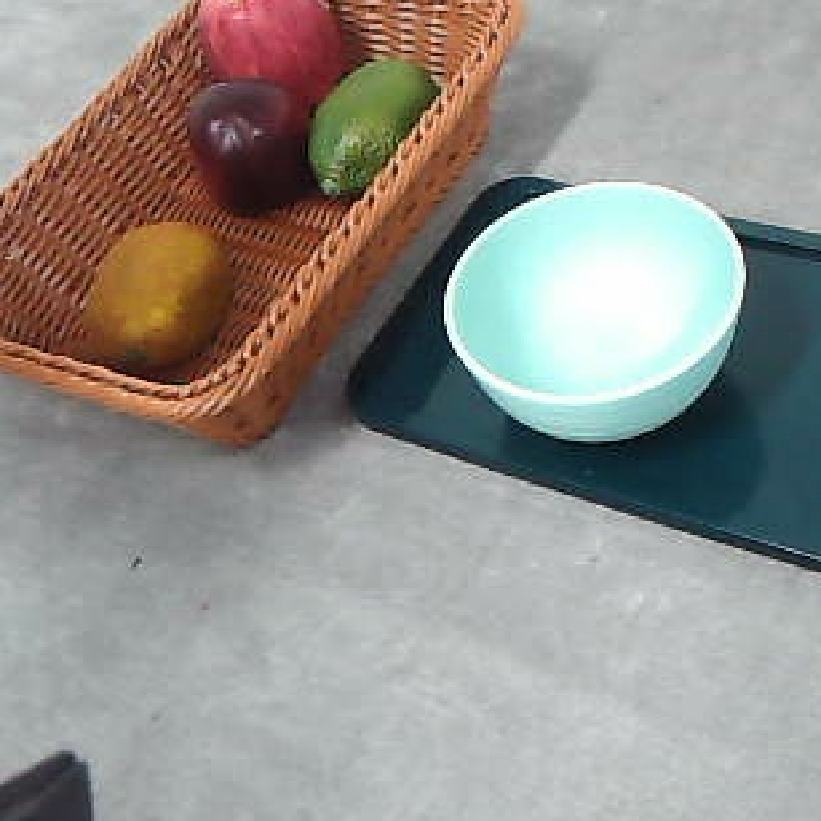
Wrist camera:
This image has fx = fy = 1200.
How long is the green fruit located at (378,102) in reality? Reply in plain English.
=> close to 7.3 centimeters
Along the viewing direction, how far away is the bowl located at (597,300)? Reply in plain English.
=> 51.7 centimeters from the camera.
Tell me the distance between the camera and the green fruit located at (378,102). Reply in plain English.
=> The depth is 56.6 centimeters.
